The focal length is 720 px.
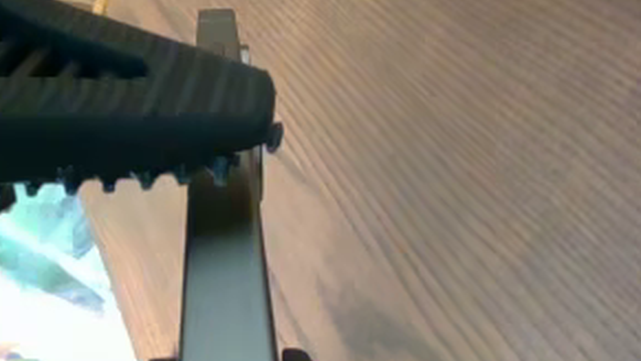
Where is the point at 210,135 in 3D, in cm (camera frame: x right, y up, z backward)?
(-1.2, 0.5, -7.6)

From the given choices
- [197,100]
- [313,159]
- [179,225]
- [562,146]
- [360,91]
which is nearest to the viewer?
[197,100]

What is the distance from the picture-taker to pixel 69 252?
899 mm

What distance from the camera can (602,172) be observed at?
250mm

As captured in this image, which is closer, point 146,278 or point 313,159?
point 313,159

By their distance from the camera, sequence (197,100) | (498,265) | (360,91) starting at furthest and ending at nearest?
1. (360,91)
2. (498,265)
3. (197,100)

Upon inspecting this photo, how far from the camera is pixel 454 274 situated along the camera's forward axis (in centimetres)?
30.2

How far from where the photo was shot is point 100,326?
99.7cm

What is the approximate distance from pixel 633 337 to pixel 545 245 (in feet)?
0.136

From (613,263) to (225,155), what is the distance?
0.196 meters

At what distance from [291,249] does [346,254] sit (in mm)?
49

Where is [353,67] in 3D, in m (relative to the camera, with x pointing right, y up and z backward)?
(0.015, 0.057, -0.361)

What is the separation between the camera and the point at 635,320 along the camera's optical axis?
0.239 meters

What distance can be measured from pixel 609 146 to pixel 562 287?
5.0cm

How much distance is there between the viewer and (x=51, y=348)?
980mm

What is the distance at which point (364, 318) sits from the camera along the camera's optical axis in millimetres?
347

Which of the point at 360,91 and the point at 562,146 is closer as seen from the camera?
the point at 562,146

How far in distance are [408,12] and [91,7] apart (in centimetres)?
48.1

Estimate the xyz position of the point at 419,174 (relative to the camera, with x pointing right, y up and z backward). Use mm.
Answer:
(41, 3, -319)

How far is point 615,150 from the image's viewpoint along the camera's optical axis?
24.7 cm

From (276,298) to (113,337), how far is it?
68.8cm

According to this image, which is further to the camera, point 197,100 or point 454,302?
point 454,302

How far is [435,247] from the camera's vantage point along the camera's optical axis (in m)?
0.310
